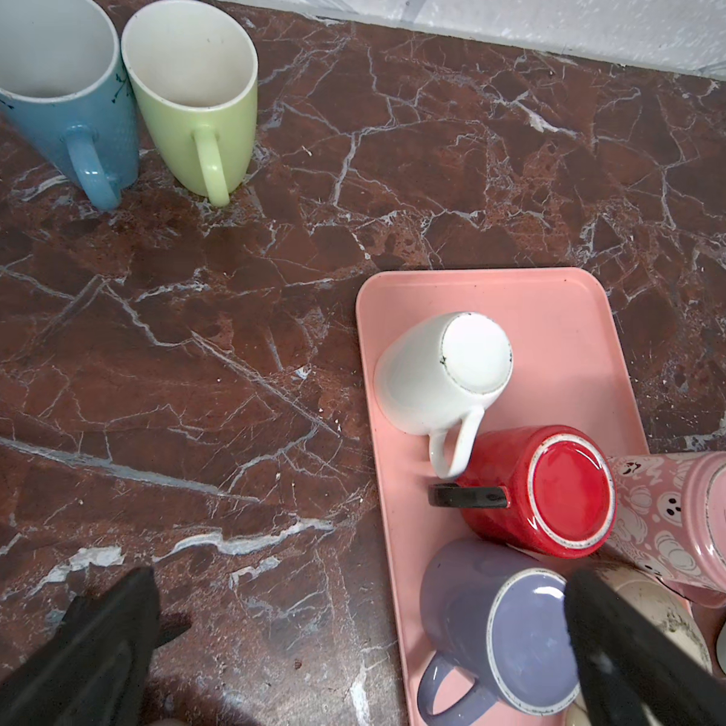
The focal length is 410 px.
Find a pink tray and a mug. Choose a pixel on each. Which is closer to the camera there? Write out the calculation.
Pink tray: at (551, 308), depth ≈ 41.4 cm
Mug: at (39, 49), depth ≈ 27.0 cm
Comparison: 27.0 < 41.4
Closer to the camera: mug
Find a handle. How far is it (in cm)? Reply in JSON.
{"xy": [204, 134], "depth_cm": 26.2}
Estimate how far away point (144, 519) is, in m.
0.29
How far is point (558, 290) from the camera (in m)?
0.42
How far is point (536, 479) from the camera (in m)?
0.27
